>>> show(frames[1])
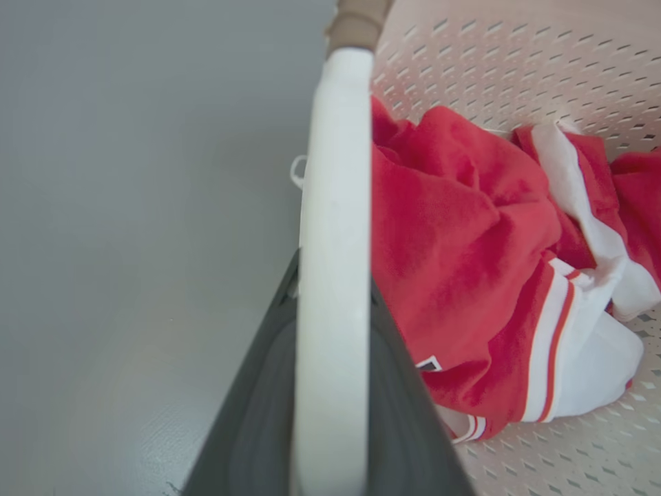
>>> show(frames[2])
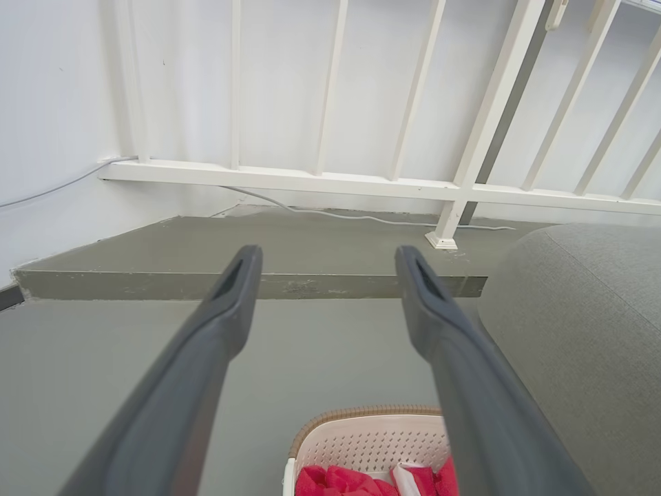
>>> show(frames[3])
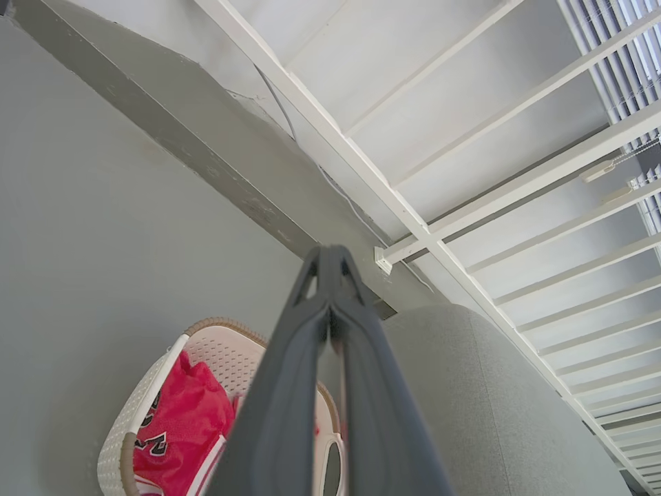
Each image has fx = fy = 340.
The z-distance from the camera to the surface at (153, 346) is 19.1 in.
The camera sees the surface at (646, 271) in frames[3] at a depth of 41.2 in.
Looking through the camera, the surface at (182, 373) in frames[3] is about 16.8 in away.
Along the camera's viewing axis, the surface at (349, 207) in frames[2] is 41.6 in out.
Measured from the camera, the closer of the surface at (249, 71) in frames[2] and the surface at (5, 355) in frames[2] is the surface at (5, 355) in frames[2].
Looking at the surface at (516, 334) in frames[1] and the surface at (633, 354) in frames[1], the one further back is the surface at (633, 354) in frames[1].
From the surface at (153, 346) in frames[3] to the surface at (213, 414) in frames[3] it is 5.7 in.
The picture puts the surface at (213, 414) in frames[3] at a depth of 16.6 in.
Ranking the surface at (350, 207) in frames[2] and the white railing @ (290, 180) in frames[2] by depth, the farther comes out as the surface at (350, 207) in frames[2].
